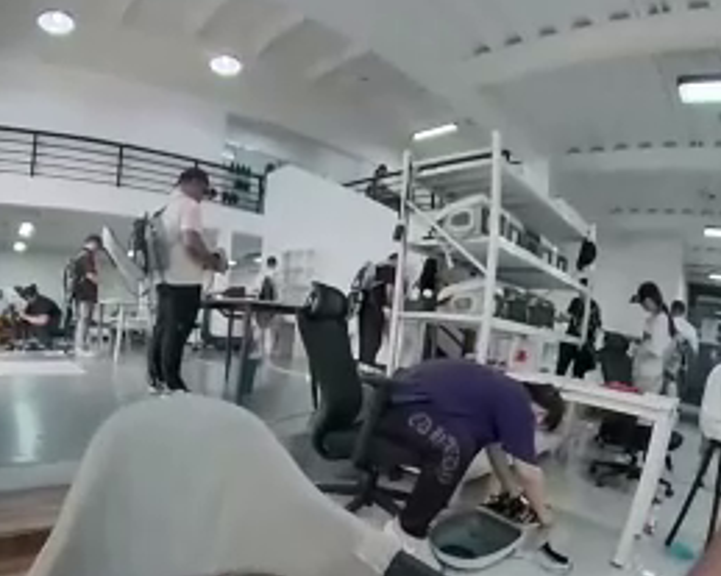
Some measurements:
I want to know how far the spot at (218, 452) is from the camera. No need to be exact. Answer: 20 in
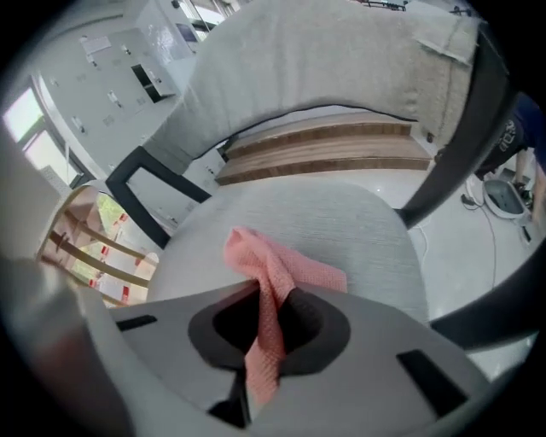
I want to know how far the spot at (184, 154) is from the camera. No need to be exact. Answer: 10 in
